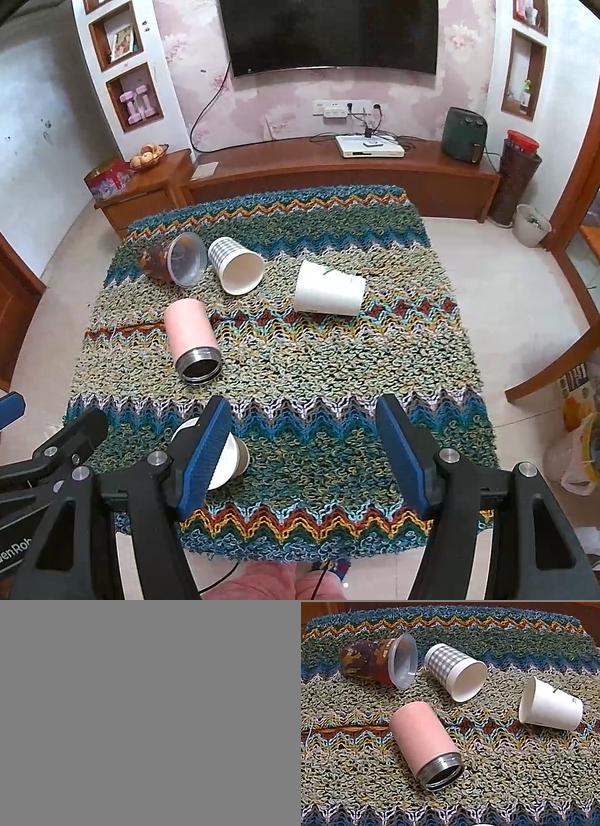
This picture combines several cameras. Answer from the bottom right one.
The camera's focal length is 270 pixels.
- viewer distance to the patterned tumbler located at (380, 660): 38.4cm
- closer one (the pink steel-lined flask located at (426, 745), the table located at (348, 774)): The pink steel-lined flask
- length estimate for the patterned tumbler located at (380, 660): 13.2cm
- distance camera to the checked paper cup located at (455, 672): 37.2cm
